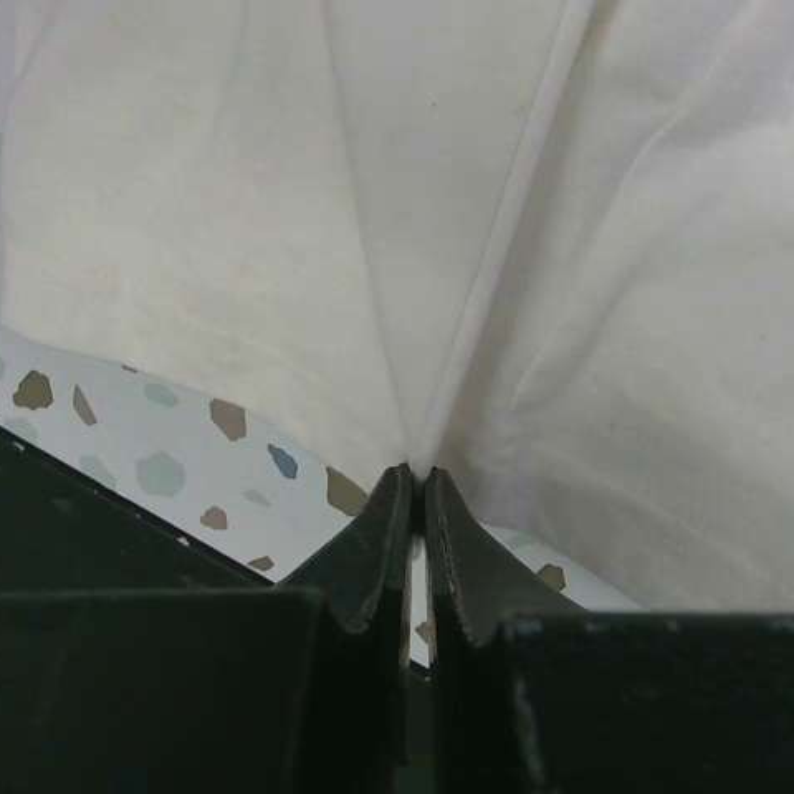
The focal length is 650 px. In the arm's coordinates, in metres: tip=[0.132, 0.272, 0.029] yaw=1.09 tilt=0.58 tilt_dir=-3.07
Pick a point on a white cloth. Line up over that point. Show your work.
White cloth: pixel (343, 215)
Going straight down, the gripper lands at: (432, 465)
Error right in the image: about -0.022 m
Error up in the image: about 0.057 m
Image right, in the arm's axes = (cos(yaw), sin(yaw)) = (cos(1.09), sin(1.09)) = (0.462, 0.887)
Image up, in the arm's axes = (-sin(yaw), cos(yaw)) = (-0.887, 0.462)
Move = error right * image right + error up * image up = -0.022 * (0.462, 0.887) + 0.057 * (-0.887, 0.462) = (-0.061, 0.007) m
New position = tip + move = (0.132, 0.272) + (-0.061, 0.007) = (0.071, 0.279) m
Distance to move = sqrt((-0.061)^2 + 0.007^2) = 0.061 m
Lined up before moving (within 0.02 m)? 0.061 >= 0.02, so no
